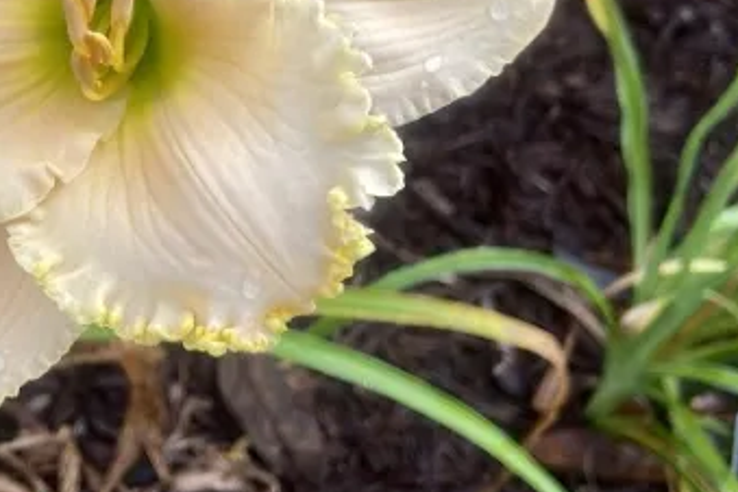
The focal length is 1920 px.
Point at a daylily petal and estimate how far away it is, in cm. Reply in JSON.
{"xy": [218, 173], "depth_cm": 35.6}
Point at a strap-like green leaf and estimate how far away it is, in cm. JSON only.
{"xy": [469, 429], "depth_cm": 46.3}
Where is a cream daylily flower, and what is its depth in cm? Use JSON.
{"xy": [103, 29], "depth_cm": 37.2}
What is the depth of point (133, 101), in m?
0.376
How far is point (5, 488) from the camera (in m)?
0.535
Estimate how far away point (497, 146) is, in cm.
65.0
